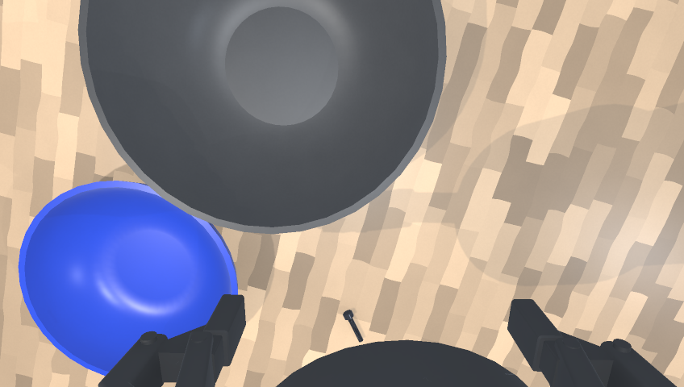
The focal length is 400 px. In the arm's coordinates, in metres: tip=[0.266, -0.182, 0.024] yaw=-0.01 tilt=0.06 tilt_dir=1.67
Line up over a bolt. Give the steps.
Bolt: at (349, 318)
Going straight down, the gripper lands at: (367, 240)
Offset right in the picture ≈ -0.009 m
Offset up in the picture ≈ -0.044 m
Picture right, in the arm's axes = (cos(yaw), sin(yaw)) = (cos(-0.01), sin(-0.01)) = (1.000, -0.010)
Picture up, in the arm's axes = (-sin(yaw), cos(yaw)) = (0.010, 1.000)
Move = offset right × picture right + offset up × picture up = -0.009 × (1.000, -0.010) + (-0.044) × (0.010, 1.000) = (-0.009, -0.044) m
New position = tip + move = (0.266, -0.182) + (-0.009, -0.044) = (0.257, -0.226) m
Length of the move = √((-0.009)² + (-0.044)²) = 0.045 m
Already lined up (within 0.02 m)? 0.045 ≥ 0.02, so no
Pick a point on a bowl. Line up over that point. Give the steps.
Bowl: at (264, 101)
Going straight down, the gripper lands at: (367, 240)
Offset right in the picture ≈ -0.053 m
Offset up in the picture ≈ 0.073 m
Picture right, in the arm's axes = (cos(yaw), sin(yaw)) = (cos(-0.01), sin(-0.01)) = (1.000, -0.010)
Picture up, in the arm's axes = (-sin(yaw), cos(yaw)) = (0.010, 1.000)
Move = offset right × picture right + offset up × picture up = -0.053 × (1.000, -0.010) + 0.073 × (0.010, 1.000) = (-0.052, 0.074) m
New position = tip + move = (0.266, -0.182) + (-0.052, 0.074) = (0.214, -0.108) m
Length of the move = √((-0.052)² + 0.074²) = 0.090 m
Already lined up (within 0.02 m)? 0.090 ≥ 0.02, so no
